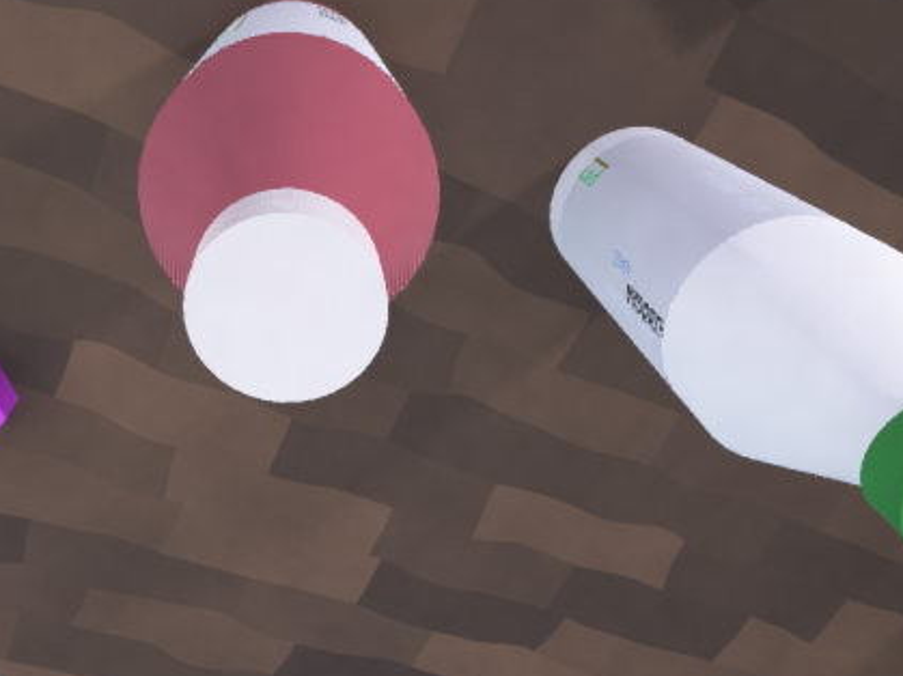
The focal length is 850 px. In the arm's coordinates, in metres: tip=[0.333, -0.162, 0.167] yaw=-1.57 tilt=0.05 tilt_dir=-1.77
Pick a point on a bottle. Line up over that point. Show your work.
Bottle: at (289, 252)
Going straight down, the gripper lands at: (389, 280)
Gap right in the picture ≈ -0.017 m
Gap up in the picture ≈ 0.020 m
Picture right, in the arm's axes = (cos(yaw), sin(yaw)) = (cos(-1.57), sin(-1.57)) = (0.001, -1.000)
Picture up, in the arm's axes = (-sin(yaw), cos(yaw)) = (1.000, 0.001)
Move = gap right · picture right + gap up · picture up = -0.017 · (0.001, -1.000) + 0.020 · (1.000, 0.001) = (0.020, 0.017) m
Goal = tip + move = (0.333, -0.162) + (0.020, 0.017) = (0.353, -0.145) m
Distance to move = √(0.020² + 0.017²) = 0.026 m
Lined up to begin with (within 0.02 m)? 0.026 ≥ 0.02, so no
